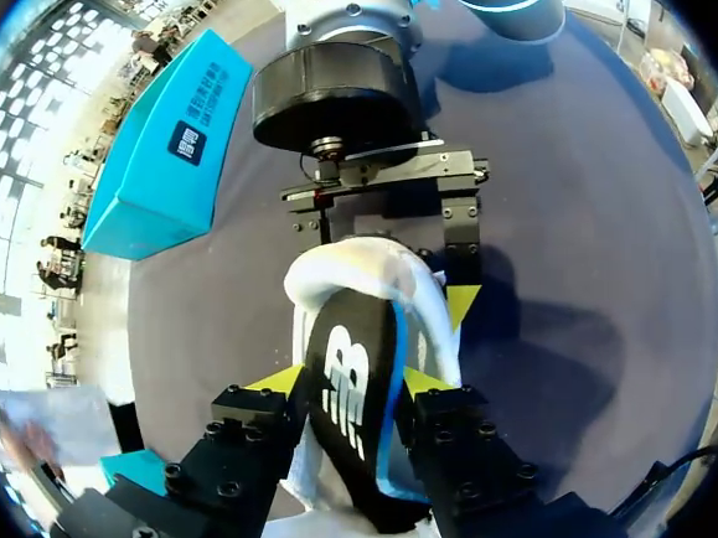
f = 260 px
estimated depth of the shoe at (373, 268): 3.8 inches
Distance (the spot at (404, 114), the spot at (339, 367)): 4.4 inches
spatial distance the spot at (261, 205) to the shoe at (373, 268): 8.8 inches
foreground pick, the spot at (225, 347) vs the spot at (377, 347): The spot at (377, 347)
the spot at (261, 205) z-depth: 10.9 inches
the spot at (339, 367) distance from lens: 4.3 inches
